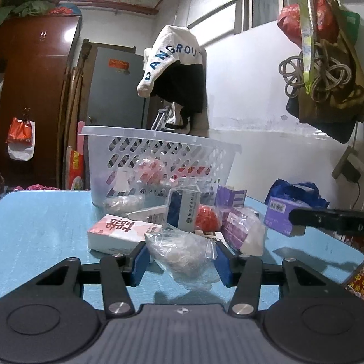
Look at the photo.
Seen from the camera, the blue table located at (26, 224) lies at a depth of 221 mm.
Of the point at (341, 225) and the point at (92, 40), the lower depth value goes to the point at (341, 225).
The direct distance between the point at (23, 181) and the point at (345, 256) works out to 2595 mm.
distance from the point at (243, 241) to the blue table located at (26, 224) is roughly 282 mm
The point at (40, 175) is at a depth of 1939 mm.
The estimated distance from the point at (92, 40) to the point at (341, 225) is 3271 mm.
